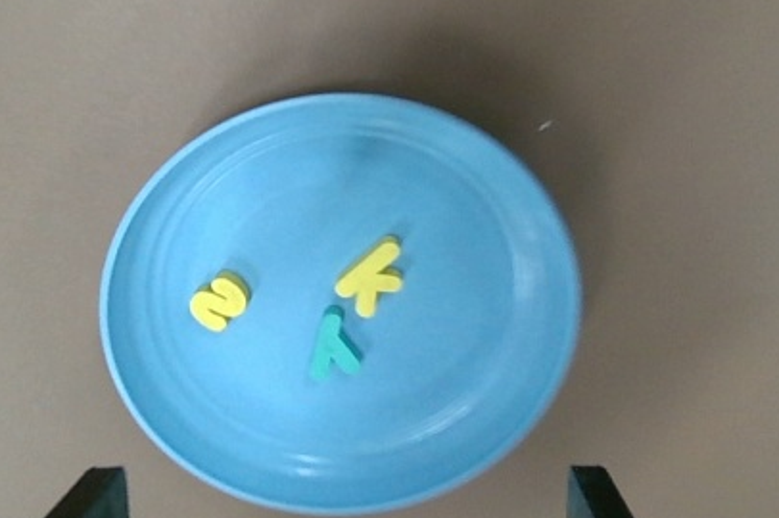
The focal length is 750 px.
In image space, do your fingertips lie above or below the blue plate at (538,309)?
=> below
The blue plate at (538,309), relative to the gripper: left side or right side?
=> right
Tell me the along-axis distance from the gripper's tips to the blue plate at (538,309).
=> roughly 16.3 centimeters
